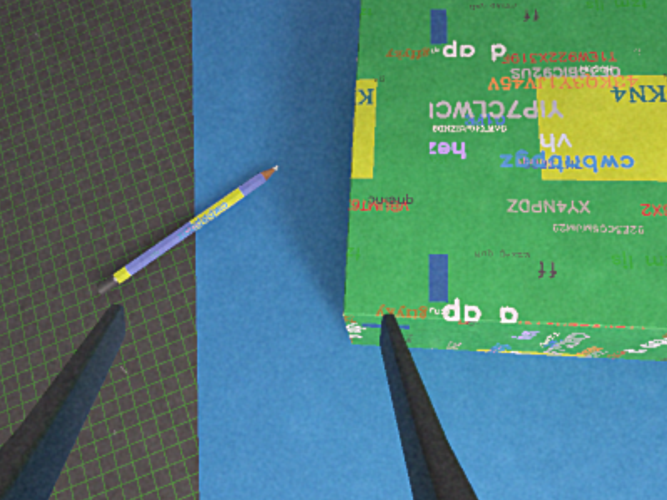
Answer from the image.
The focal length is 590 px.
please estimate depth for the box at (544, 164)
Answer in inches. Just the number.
11.7
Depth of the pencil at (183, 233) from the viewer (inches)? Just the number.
14.9
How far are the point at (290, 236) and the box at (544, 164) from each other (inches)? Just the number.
6.3
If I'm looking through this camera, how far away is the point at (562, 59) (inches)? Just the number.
12.4
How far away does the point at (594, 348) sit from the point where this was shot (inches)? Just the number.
12.4
